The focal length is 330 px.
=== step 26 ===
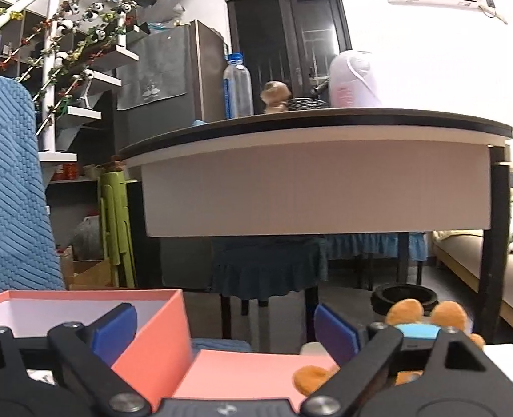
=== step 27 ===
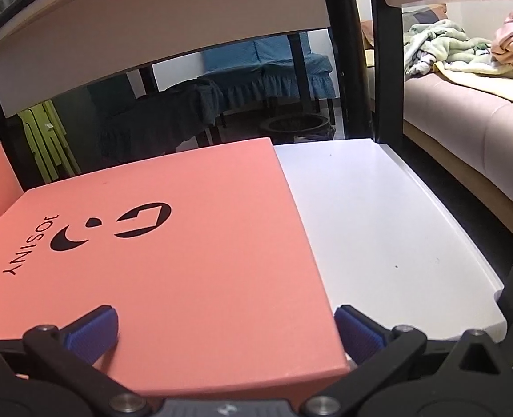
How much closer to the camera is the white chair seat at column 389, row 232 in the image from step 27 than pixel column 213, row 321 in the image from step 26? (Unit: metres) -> 1.345 m.
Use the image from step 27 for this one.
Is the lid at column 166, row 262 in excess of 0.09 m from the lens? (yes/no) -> Yes.
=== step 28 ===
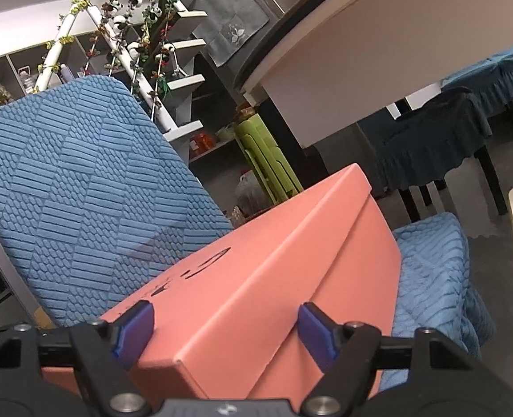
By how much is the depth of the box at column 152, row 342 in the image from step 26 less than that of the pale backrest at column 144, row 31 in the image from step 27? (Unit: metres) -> 0.181 m.
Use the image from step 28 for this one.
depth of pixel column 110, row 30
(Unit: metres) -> 1.269 m.
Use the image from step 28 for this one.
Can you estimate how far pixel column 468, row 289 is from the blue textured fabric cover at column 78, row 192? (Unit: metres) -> 0.591 m.
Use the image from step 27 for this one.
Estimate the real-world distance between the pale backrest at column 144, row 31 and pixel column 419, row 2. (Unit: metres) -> 0.423 m.
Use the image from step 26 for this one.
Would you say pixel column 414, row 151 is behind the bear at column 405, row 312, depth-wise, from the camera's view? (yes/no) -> Yes.
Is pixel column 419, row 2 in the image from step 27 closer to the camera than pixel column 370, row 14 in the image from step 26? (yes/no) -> Yes.
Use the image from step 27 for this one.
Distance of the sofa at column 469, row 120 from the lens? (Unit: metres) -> 0.696 m.
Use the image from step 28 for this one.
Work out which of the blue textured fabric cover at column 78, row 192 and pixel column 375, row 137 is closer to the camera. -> The blue textured fabric cover at column 78, row 192.
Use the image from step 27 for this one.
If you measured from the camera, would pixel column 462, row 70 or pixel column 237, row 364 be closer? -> Pixel column 237, row 364.
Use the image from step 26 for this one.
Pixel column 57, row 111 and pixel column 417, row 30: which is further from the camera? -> Pixel column 417, row 30.
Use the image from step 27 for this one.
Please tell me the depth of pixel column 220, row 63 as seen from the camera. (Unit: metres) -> 2.019 m.
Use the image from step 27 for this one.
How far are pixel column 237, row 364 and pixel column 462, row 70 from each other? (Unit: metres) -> 1.170 m.
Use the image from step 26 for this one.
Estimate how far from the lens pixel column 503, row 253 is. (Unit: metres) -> 0.497 m.
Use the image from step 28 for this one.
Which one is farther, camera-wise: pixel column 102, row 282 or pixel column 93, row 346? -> Pixel column 102, row 282.
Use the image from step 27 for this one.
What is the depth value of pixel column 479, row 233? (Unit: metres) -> 0.742 m.
